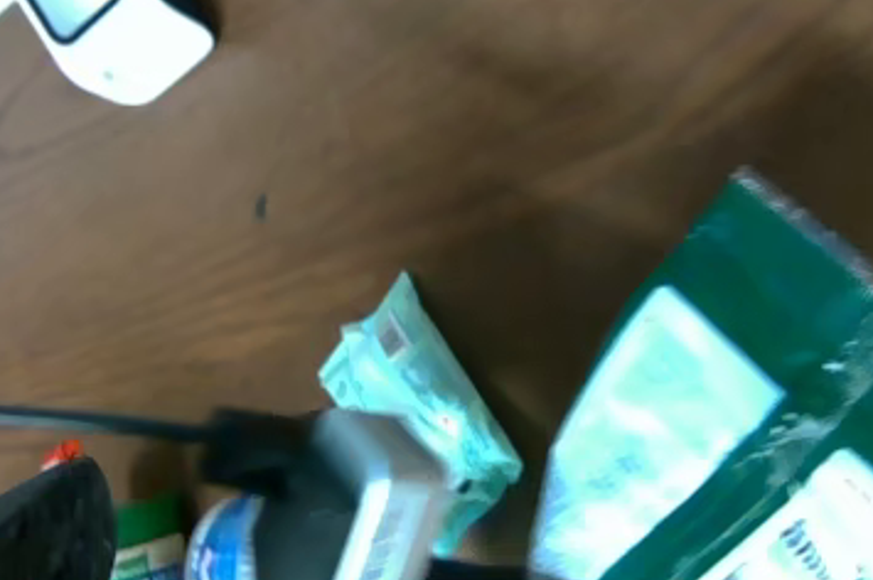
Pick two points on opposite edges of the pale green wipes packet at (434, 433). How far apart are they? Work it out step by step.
Physical span ≈ 12.5 cm
Edges: (359, 323), (487, 510)
Apparent span = √((487 − 359)² + (510 − 323)²) = 227 px
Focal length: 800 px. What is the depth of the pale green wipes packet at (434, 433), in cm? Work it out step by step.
Distance from the camera = focal length × physical span ÷ apparent span = 800 × 12.5 ÷ 227 = 44.1 cm
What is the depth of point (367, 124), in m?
0.480
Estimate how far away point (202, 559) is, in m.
0.417
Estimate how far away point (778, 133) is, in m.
0.378
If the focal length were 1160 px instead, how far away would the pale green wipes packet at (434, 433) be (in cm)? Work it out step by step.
Distance from the camera = focal length × physical span ÷ apparent span = 1160 × 12.5 ÷ 227 = 63.9 cm
